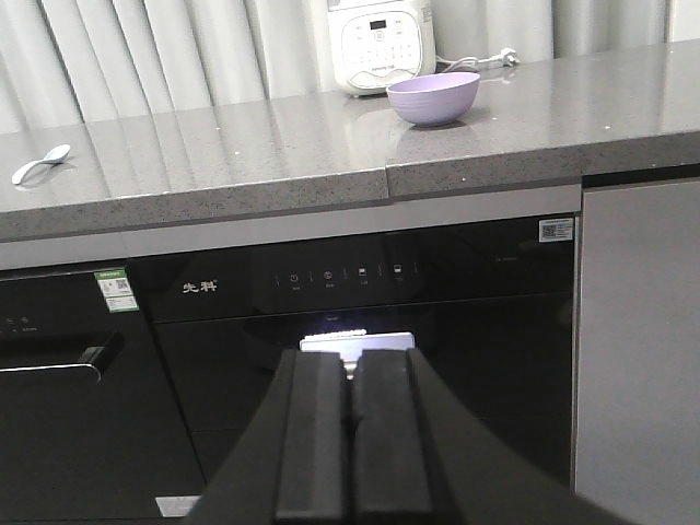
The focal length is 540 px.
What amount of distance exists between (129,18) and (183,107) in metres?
0.219

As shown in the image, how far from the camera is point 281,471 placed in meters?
0.076

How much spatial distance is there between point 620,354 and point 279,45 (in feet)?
3.052

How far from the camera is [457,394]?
796 millimetres

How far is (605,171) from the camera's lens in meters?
0.633

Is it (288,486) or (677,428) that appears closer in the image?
(288,486)

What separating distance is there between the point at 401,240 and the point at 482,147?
0.153 m

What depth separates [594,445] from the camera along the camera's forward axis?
797 mm

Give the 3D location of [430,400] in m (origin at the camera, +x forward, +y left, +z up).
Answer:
(0.092, -0.014, -0.026)

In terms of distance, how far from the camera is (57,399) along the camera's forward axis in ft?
2.847

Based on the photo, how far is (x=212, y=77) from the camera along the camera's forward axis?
1295mm

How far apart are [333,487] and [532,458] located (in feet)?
2.832

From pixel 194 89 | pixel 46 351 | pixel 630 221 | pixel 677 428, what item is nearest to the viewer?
pixel 630 221

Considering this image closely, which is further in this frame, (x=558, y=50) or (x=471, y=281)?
(x=558, y=50)

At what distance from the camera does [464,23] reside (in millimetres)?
1174

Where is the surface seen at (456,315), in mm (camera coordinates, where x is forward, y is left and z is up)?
(740, -145, -97)

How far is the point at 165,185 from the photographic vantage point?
727mm

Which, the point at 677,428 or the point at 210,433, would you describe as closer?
the point at 677,428

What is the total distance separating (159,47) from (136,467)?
0.895 m

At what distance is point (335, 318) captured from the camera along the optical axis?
76.5 cm

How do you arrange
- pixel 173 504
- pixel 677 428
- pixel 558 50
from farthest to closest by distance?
pixel 558 50
pixel 173 504
pixel 677 428

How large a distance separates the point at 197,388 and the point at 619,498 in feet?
2.188

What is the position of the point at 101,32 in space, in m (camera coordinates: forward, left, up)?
(1.249, 0.567, 0.484)
